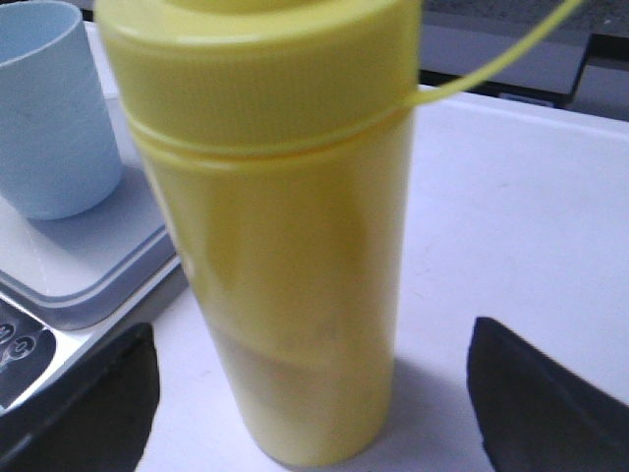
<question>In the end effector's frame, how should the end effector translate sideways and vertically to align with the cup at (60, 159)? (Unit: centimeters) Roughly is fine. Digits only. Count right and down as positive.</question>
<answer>(-12, -2)</answer>
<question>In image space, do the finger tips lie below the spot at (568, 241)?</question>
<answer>yes</answer>
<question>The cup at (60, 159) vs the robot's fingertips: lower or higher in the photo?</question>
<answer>higher</answer>
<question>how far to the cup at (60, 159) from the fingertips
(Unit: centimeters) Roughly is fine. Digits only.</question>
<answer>16</answer>
